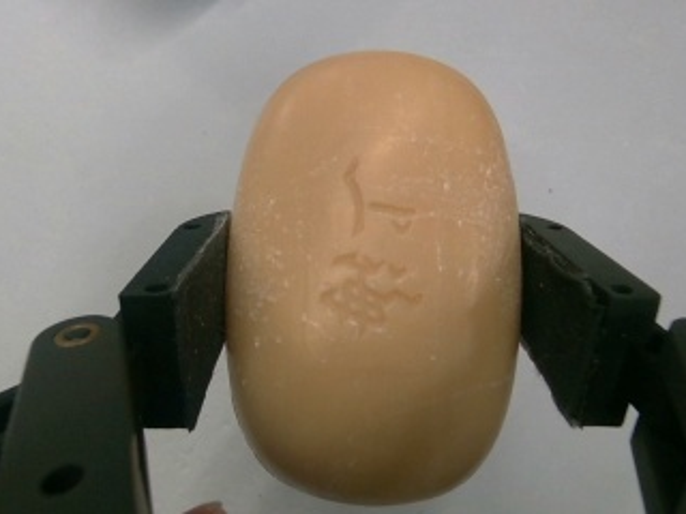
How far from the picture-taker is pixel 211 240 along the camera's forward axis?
91mm

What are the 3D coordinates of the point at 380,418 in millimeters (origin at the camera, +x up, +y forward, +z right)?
(-28, 80, 6)

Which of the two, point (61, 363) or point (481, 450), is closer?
point (61, 363)

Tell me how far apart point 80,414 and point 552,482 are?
0.153 m

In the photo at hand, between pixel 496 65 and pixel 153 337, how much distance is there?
0.630 feet

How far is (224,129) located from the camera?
0.651 feet

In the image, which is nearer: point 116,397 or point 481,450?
point 116,397

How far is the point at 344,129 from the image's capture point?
0.295ft

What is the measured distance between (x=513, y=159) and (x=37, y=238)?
0.197 m

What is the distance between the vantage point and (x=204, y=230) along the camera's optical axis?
9.5 cm

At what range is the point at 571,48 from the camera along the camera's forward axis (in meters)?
0.207

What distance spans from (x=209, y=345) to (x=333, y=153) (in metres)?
0.044

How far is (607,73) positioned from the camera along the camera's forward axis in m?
0.203

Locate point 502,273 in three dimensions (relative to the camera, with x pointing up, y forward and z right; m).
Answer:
(-0.003, 0.090, 0.031)

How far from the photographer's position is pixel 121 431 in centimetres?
5.5

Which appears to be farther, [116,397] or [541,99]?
[541,99]

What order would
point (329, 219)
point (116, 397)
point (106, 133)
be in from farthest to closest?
1. point (106, 133)
2. point (329, 219)
3. point (116, 397)

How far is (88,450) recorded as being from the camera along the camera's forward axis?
5.2 cm

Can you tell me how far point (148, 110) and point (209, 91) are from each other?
0.028 meters

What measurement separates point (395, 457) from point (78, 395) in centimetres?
5.2

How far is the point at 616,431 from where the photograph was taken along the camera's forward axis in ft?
0.526

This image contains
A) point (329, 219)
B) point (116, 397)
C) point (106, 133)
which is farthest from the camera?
point (106, 133)

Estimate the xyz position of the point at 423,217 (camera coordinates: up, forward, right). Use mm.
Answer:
(7, 85, 15)
